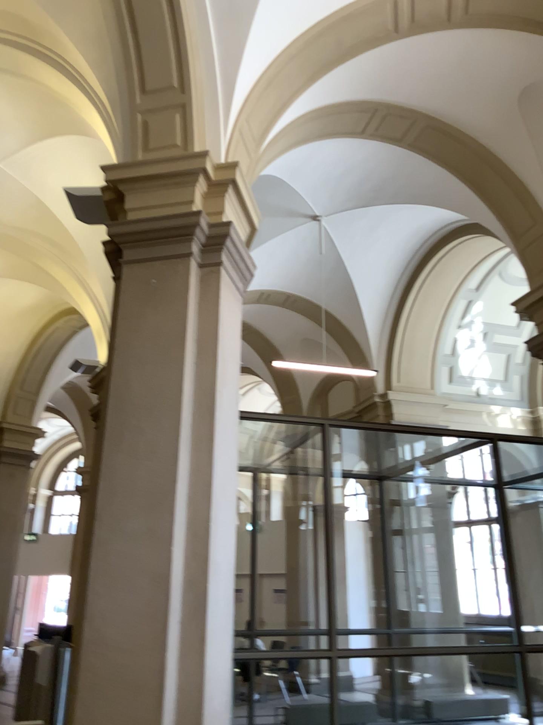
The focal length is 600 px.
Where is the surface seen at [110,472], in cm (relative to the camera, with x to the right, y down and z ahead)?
(-107, 74, 395)

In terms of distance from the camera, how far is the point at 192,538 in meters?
3.81

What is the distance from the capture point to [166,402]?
13.2 ft

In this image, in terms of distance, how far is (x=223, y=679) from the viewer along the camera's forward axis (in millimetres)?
3662

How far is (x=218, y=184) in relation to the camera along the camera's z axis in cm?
468

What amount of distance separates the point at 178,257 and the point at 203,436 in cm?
135

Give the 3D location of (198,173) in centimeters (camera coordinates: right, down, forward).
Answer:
(-58, -145, 462)

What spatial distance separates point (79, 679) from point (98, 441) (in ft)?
4.70

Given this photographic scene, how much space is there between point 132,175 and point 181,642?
333cm

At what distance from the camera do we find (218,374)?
4301mm

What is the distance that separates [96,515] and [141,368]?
1.01 metres

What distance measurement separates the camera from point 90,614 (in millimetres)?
3621

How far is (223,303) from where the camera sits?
15.1 feet

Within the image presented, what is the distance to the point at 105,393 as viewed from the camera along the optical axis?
421 centimetres

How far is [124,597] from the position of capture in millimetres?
3625

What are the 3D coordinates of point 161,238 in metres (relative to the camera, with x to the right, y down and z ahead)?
(-0.83, -0.92, 4.48)
